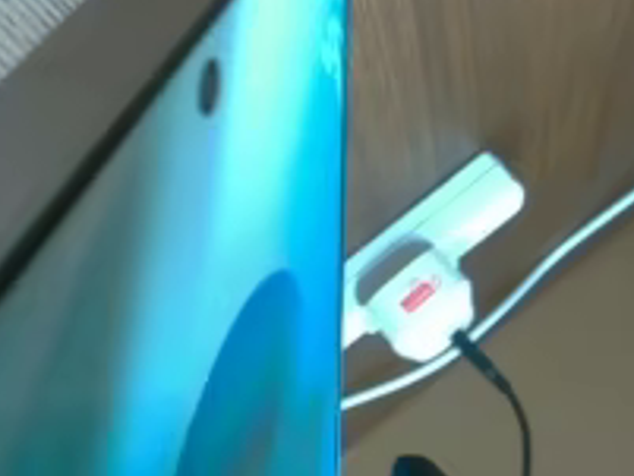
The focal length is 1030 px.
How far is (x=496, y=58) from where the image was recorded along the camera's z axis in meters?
0.454

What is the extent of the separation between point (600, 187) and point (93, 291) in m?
0.712

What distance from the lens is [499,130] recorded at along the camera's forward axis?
20.84 inches

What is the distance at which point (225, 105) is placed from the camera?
85mm

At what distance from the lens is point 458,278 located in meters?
0.514

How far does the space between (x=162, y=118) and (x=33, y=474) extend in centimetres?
2.6

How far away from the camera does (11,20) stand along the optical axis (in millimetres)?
243

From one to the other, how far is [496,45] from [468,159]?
96mm

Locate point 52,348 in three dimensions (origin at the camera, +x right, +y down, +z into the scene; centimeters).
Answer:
(-1.6, 0.7, 6.3)

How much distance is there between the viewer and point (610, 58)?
1.798 feet

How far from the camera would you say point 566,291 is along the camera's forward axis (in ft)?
3.002

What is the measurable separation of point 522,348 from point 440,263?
41.8 centimetres

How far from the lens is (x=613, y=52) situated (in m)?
0.543

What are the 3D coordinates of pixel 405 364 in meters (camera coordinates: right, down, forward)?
(0.063, 0.092, 0.781)

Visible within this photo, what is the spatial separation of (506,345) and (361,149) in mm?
514

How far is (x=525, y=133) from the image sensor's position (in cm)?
55.9

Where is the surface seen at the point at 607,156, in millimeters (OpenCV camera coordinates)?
(190, -56, 696)
